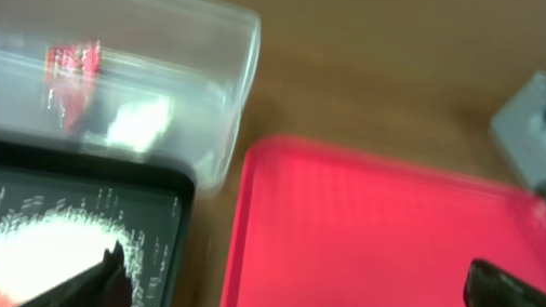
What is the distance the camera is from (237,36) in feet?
1.354

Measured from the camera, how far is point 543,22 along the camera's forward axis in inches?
22.04

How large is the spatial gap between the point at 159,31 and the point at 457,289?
42.8 centimetres

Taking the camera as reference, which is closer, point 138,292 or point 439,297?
point 138,292

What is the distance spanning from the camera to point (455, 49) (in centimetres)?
60.5

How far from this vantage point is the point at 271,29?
605 millimetres

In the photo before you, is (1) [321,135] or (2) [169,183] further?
(1) [321,135]

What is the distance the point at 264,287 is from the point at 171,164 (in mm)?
130

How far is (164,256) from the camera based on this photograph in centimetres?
28.5

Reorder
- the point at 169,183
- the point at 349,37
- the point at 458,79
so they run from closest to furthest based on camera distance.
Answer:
the point at 169,183, the point at 349,37, the point at 458,79

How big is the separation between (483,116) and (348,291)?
0.455 m

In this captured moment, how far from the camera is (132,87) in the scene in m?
0.417

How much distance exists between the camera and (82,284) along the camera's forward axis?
79 mm

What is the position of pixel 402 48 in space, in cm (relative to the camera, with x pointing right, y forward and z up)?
(23.3, 61.2, 18.9)

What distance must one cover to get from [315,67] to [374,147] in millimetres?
179

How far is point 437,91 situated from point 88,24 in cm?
54.3

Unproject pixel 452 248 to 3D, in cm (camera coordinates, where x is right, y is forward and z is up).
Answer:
(19.1, 35.8, -10.1)

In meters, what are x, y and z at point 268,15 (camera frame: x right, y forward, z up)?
(-0.006, 0.589, 0.231)

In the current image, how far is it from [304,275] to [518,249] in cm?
26.6

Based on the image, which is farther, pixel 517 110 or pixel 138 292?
pixel 517 110

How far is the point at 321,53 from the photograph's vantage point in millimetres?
598

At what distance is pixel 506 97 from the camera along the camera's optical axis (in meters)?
0.661

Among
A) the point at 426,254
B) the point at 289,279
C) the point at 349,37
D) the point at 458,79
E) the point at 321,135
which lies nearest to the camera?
the point at 289,279
